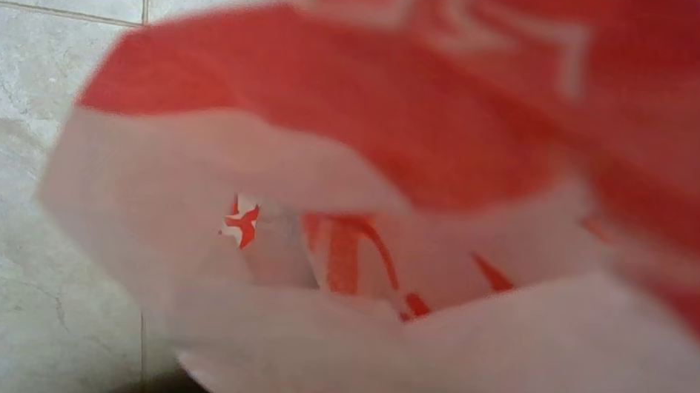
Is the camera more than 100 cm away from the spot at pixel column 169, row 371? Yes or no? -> No
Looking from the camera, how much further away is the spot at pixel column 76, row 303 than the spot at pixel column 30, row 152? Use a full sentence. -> In this image, the spot at pixel column 76, row 303 is behind the spot at pixel column 30, row 152 by roughly 9.3 cm.
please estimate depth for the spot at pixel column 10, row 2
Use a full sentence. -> The distance between the lens and the spot at pixel column 10, row 2 is 27.3 cm.
